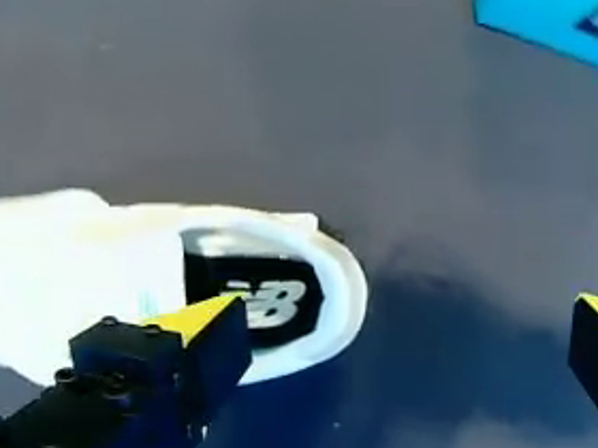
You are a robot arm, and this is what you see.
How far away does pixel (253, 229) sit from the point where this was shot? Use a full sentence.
The distance from the camera to pixel (253, 229) is 218mm.
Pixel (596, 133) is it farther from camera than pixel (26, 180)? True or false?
true
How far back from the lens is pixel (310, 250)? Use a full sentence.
The distance from the camera to pixel (310, 250) comes out to 204mm.
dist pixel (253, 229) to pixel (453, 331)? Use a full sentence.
The actual distance between pixel (253, 229) and pixel (453, 331) is close to 179mm.
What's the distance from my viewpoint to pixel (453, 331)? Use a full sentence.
The z-distance from the camera to pixel (453, 331) is 311mm.
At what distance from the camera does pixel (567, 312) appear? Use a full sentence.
Pixel (567, 312) sits 326mm from the camera.
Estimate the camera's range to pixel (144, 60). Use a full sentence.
The estimated depth of pixel (144, 60) from the camera is 295mm.
